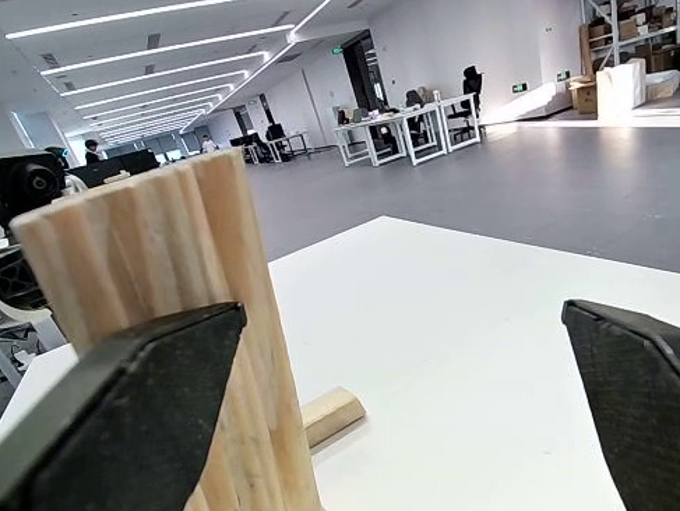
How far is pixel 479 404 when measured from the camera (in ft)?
1.085

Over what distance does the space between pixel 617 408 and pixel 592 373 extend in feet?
0.046

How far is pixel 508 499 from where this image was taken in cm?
24.6

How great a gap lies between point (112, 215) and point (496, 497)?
26.9 cm

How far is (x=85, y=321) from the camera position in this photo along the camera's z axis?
89mm

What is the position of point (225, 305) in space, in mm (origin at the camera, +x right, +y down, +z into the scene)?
(-26, 12, 101)

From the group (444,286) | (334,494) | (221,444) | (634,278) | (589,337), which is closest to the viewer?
(589,337)

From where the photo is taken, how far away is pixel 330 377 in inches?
17.61

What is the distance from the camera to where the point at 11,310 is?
0.330 metres

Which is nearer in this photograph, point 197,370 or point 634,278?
point 197,370

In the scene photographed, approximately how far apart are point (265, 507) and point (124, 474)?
6.6 centimetres

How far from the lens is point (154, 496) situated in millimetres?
70

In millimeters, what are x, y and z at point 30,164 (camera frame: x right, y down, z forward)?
(-186, -54, 290)

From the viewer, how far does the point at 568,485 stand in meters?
0.240

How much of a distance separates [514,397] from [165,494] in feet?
1.032

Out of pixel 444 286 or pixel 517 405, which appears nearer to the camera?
pixel 517 405

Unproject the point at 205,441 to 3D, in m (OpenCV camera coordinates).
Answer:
(-0.026, 0.037, 0.086)

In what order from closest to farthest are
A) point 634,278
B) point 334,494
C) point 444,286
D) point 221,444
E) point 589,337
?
point 589,337, point 221,444, point 334,494, point 634,278, point 444,286

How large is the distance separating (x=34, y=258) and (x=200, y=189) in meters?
0.035

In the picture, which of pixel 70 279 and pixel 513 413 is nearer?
pixel 70 279

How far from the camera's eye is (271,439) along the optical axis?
120 millimetres

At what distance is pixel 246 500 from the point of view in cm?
11.4
